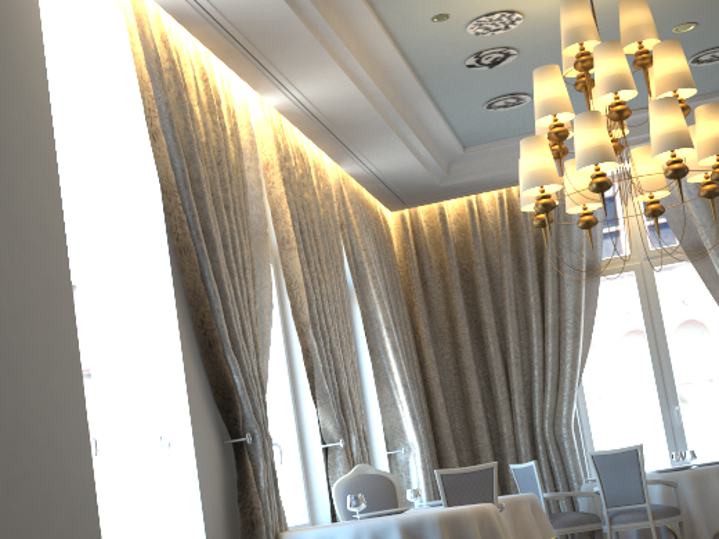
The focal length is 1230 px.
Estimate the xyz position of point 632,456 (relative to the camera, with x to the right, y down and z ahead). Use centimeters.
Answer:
(228, 158, 1043)

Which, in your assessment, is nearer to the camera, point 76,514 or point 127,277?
point 76,514

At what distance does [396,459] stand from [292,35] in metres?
5.36

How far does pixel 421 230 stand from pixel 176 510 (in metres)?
7.10

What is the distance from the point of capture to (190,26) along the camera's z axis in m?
7.82

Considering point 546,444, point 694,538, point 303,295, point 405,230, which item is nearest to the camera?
point 303,295

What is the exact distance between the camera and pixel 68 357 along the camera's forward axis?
5796 mm

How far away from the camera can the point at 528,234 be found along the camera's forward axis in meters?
13.3

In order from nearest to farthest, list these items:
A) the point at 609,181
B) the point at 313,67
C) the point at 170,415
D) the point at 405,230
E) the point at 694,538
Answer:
the point at 170,415 < the point at 609,181 < the point at 313,67 < the point at 694,538 < the point at 405,230

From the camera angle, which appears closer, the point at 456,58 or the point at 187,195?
the point at 187,195

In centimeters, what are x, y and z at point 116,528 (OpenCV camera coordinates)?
(-145, 155, 720)

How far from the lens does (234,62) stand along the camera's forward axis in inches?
337

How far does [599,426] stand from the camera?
1956 centimetres

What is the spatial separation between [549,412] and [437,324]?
1609mm

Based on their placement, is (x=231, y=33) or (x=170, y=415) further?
(x=231, y=33)

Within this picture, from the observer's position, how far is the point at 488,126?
1198 cm

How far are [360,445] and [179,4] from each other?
4.19 meters

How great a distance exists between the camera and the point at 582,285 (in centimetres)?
1305

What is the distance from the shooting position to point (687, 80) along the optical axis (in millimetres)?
8026

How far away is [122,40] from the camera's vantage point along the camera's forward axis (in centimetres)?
766

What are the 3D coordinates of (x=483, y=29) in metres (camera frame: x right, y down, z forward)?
(0.92, -1.80, 9.41)

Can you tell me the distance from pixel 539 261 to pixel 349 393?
157 inches

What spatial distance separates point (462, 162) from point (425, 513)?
6088 millimetres
